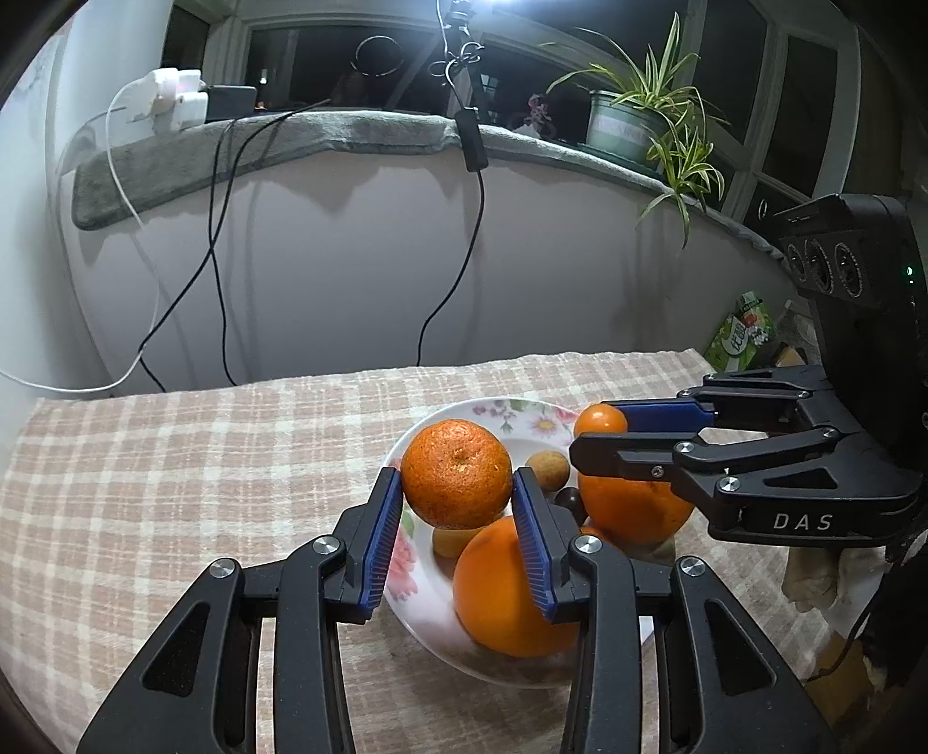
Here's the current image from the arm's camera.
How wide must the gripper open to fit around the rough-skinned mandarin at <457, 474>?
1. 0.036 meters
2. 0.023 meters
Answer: 1
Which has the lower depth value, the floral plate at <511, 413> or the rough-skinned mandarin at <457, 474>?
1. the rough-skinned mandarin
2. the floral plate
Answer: 1
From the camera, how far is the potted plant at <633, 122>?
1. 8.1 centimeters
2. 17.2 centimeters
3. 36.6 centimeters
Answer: 3
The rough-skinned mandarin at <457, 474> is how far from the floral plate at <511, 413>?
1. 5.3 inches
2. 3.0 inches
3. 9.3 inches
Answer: 1
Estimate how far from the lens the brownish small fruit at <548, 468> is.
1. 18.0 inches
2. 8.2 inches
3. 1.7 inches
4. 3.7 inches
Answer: 2
